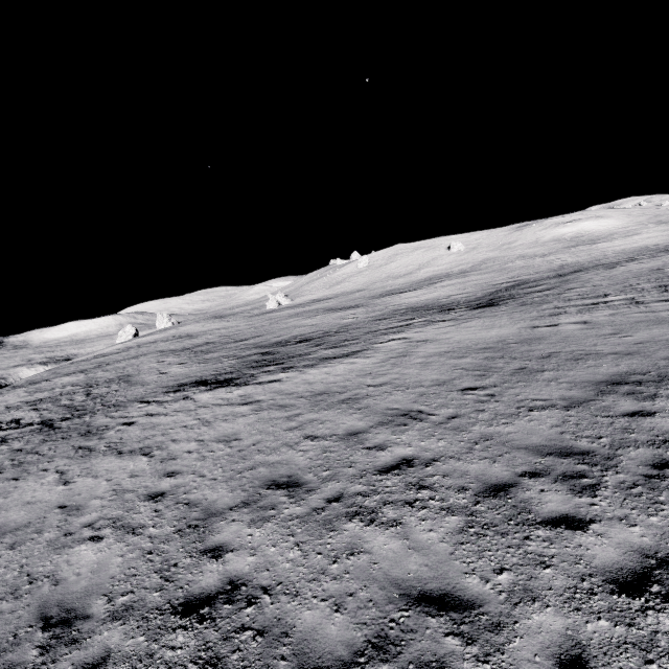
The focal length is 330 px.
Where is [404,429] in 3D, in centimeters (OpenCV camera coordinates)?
(188, 255, 902)

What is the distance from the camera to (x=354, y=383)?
13.8 meters

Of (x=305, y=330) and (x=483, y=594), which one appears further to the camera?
(x=305, y=330)

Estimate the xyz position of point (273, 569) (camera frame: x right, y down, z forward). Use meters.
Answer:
(-0.98, 3.76, 5.36)

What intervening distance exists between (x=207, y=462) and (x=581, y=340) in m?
14.1

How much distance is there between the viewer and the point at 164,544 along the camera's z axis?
6.50 metres

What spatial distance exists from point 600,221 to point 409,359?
75.0 meters

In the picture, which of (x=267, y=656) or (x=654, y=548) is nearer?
(x=267, y=656)

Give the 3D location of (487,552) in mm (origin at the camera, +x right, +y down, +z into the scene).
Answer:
(2216, 3153, 4840)

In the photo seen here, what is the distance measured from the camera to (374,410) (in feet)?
35.0

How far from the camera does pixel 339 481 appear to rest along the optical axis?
7.32 meters

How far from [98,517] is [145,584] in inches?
132

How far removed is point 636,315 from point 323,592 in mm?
17303

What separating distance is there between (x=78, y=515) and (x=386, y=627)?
8040 millimetres

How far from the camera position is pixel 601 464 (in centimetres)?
609

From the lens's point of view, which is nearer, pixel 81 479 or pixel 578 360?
pixel 81 479

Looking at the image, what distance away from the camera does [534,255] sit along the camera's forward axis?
2162 inches

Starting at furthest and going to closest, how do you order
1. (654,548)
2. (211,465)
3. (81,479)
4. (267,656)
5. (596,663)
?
1. (81,479)
2. (211,465)
3. (654,548)
4. (267,656)
5. (596,663)

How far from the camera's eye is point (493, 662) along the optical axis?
11.6 feet

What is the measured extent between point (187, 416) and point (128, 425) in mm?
2880

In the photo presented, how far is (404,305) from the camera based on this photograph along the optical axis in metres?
36.1

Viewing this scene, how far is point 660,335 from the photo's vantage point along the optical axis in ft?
38.6

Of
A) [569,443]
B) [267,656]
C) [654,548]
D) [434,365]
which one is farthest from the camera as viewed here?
[434,365]
